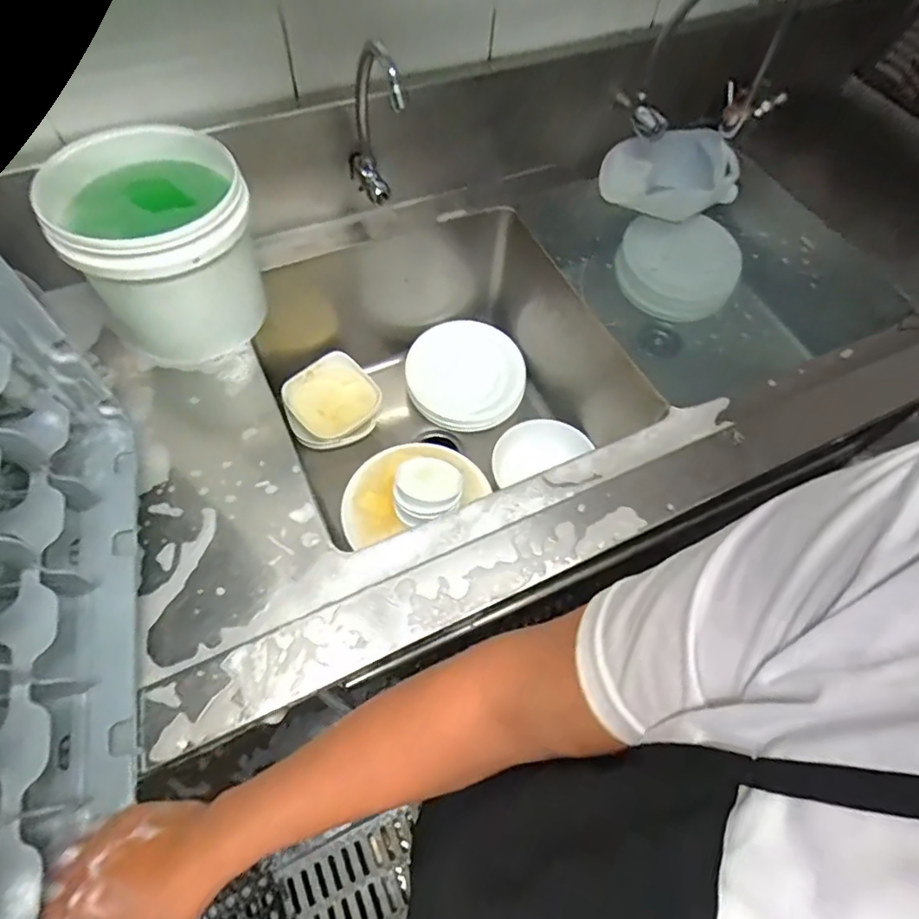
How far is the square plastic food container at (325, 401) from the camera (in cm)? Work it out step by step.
Edges: (292, 431), (371, 378)
Actual size: about 17.6 cm
Size in the image = sqrt((371 - 292)^2 + (431 - 378)^2) = 95 px
Focal length: about 560 px
Depth = focal length * actual size / size in the image = 560 * 17.6 / 95 = 103.7 cm
